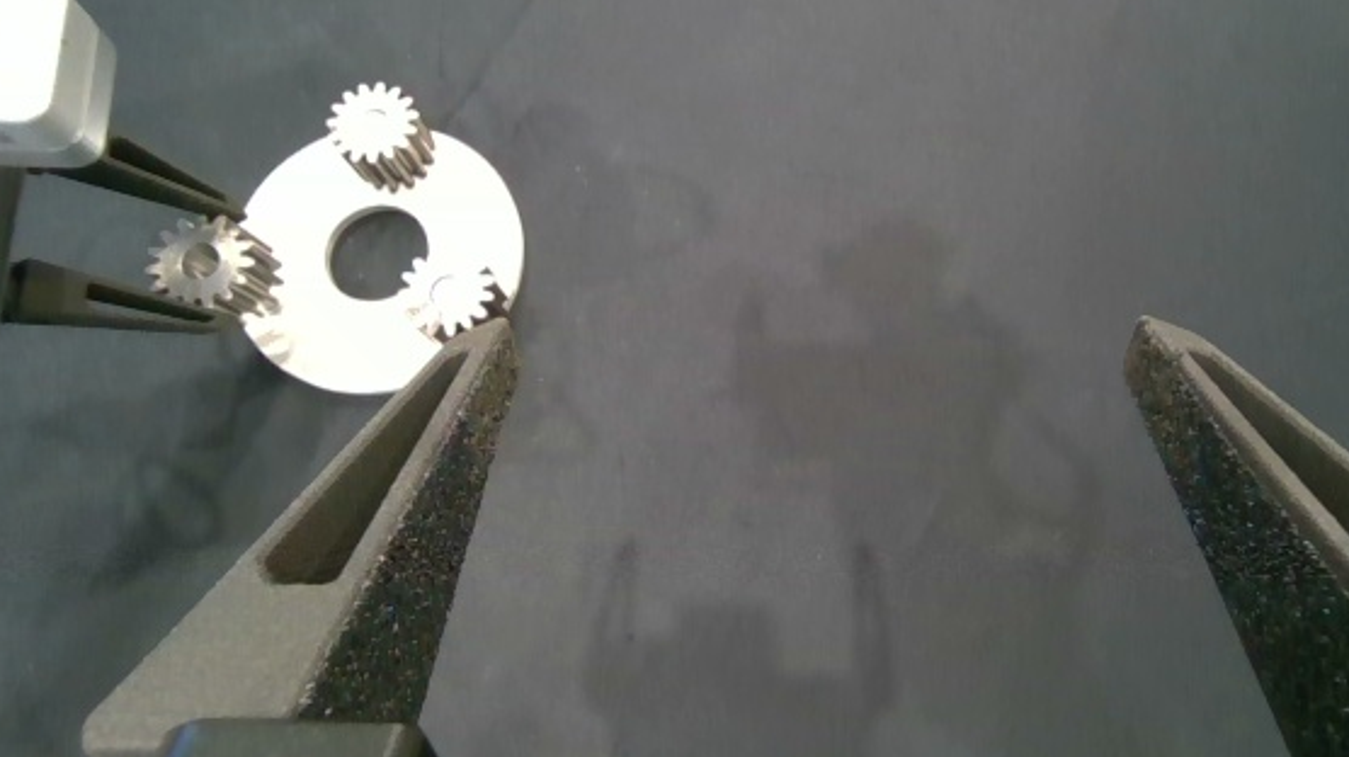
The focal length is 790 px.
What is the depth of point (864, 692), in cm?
34.2
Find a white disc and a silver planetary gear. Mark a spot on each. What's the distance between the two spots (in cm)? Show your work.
White disc: pixel (345, 343), depth ≈ 36.9 cm
Silver planetary gear: pixel (450, 297), depth ≈ 36.9 cm
Difference in the image plane ≈ 5.4 cm
Depth difference = 36.9 − 36.9 = 0.0 cm
Total distance = √(difference in the image plane² + depth difference²) = √(5.4² + 0.0²) = 5.4 cm
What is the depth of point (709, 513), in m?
0.359
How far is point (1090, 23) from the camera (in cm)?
43.2
